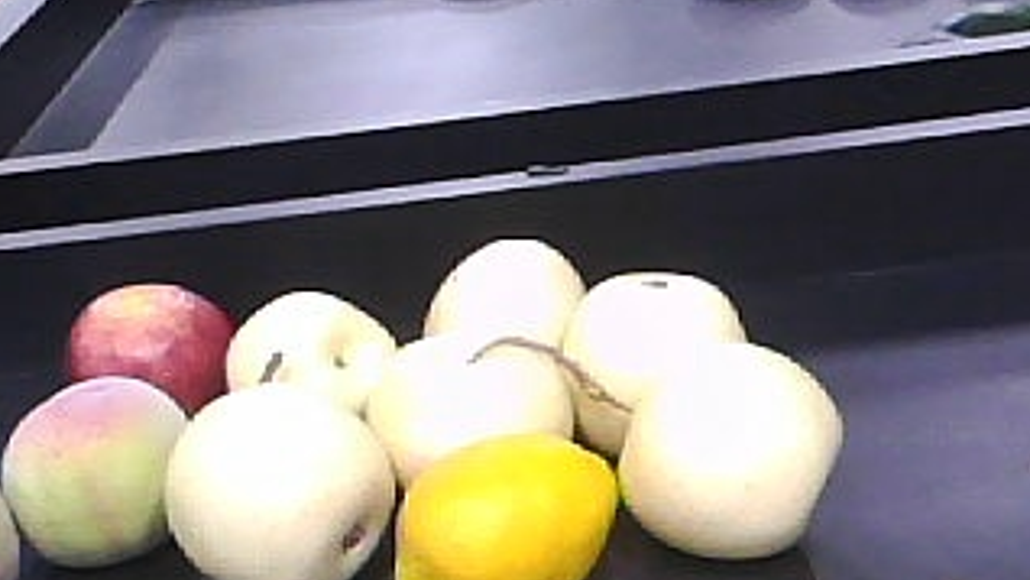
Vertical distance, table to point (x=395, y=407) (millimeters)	55
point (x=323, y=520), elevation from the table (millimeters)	42
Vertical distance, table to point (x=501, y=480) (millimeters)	55
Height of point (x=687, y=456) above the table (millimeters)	53
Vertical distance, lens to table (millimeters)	355
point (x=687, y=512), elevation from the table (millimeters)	33
